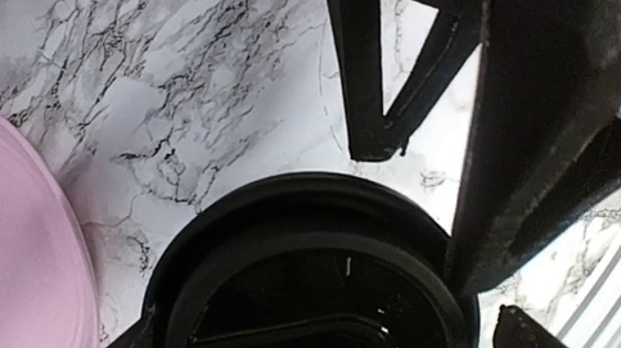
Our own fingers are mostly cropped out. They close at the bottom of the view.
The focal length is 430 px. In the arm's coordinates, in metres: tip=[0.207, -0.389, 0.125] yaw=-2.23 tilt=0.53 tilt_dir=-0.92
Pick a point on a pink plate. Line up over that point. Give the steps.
Pink plate: at (3, 289)
Where the gripper would land: (328, 323)
Error right in the image ≈ -0.168 m
Error up in the image ≈ -0.035 m, ignoring height (the point only appears above the landing spot because of the viewpoint)
Image right, in the arm's axes = (cos(yaw), sin(yaw)) = (cos(-2.23), sin(-2.23)) = (-0.612, -0.790)
Image up, in the arm's axes = (-sin(yaw), cos(yaw)) = (0.790, -0.612)
Move = error right · image right + error up · image up = -0.168 · (-0.612, -0.790) + (-0.035) · (0.790, -0.612) = (0.075, 0.154) m
New position = tip + move = (0.207, -0.389) + (0.075, 0.154) = (0.282, -0.235) m
Distance to move = √(0.075² + 0.154²) = 0.171 m
Lined up already (within 0.02 m)? 0.171 ≥ 0.02, so no
